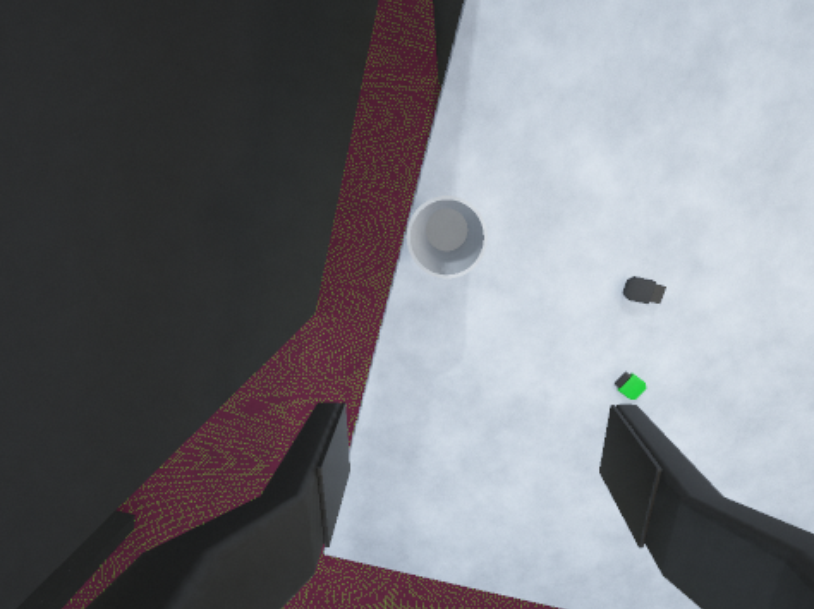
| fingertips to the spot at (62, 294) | 446mm |
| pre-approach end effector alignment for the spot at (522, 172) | Right: 74mm / up: 49mm |
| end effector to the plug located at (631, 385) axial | 361mm |
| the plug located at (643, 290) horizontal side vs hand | Right |
